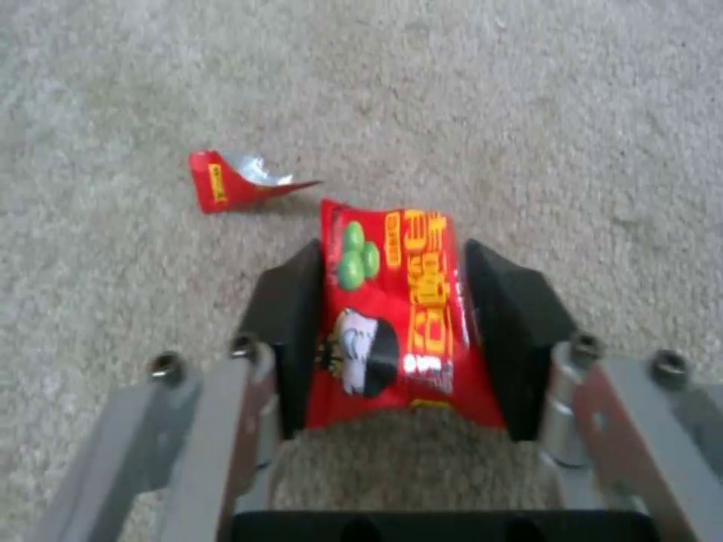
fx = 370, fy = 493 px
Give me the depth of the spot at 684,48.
I'd say 16.4 cm.
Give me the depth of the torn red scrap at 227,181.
I'd say 13.5 cm.
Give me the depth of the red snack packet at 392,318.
I'd say 10.8 cm.
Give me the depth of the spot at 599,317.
I'd say 13.0 cm.
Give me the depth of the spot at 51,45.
I'd say 16.2 cm.
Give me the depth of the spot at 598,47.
I'd say 16.5 cm.
